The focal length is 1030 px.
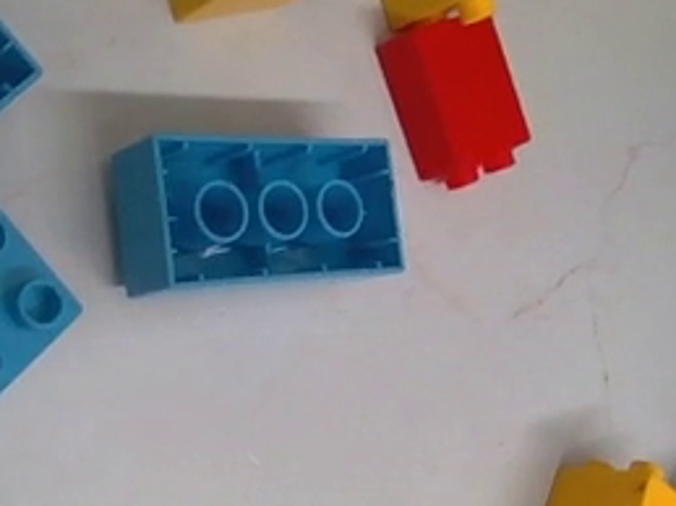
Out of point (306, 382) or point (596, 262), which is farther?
point (596, 262)

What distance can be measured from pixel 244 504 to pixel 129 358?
0.145 ft

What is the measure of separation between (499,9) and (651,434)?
0.142 meters

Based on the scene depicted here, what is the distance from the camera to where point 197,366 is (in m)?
0.230

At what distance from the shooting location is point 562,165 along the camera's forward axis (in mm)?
322

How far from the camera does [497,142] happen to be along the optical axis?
11.08 inches

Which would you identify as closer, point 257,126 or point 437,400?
point 257,126

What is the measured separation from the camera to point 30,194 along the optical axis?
21.0 cm

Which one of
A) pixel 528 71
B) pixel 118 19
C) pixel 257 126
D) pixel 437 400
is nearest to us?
pixel 118 19

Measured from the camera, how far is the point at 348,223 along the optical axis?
0.781 ft

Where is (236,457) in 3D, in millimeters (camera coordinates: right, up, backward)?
(-24, -47, -233)

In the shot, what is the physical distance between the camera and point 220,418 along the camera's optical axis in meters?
0.232

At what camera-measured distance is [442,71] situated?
271 mm

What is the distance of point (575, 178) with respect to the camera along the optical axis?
1.065 feet

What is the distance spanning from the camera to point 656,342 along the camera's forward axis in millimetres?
340

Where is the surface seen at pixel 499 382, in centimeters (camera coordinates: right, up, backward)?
(4.5, -3.7, -29.1)

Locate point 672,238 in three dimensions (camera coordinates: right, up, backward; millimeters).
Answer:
(112, 4, -354)

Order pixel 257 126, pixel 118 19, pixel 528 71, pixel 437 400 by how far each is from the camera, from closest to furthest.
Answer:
pixel 118 19
pixel 257 126
pixel 437 400
pixel 528 71

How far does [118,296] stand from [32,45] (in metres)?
0.056

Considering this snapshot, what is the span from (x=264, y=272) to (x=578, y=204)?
0.138 meters

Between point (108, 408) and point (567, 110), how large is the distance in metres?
0.181
